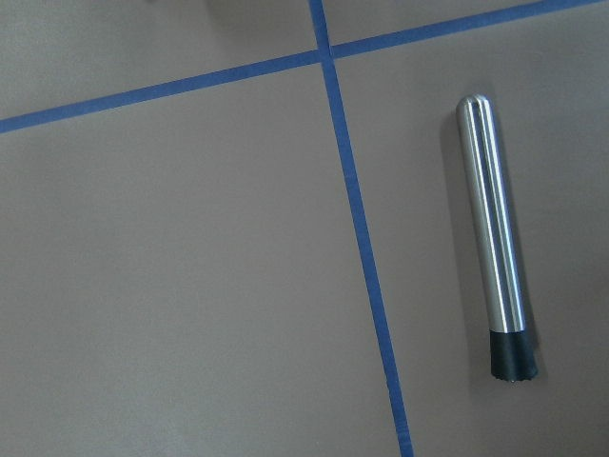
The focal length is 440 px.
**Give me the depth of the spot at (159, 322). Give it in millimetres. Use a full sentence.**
The z-distance from the camera to the spot at (159, 322) is 349mm.

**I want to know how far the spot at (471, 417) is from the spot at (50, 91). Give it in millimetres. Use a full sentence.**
Measured point to point, the spot at (471, 417) and the spot at (50, 91) are 414mm apart.

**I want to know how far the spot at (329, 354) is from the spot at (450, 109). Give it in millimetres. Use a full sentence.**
Between the spot at (329, 354) and the spot at (450, 109), the distance is 210mm.

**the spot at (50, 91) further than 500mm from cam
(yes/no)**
no

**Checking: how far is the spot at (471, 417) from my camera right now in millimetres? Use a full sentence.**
From where the picture was taken, the spot at (471, 417) is about 348mm away.

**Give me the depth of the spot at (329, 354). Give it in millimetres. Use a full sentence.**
The spot at (329, 354) is at a depth of 347mm.

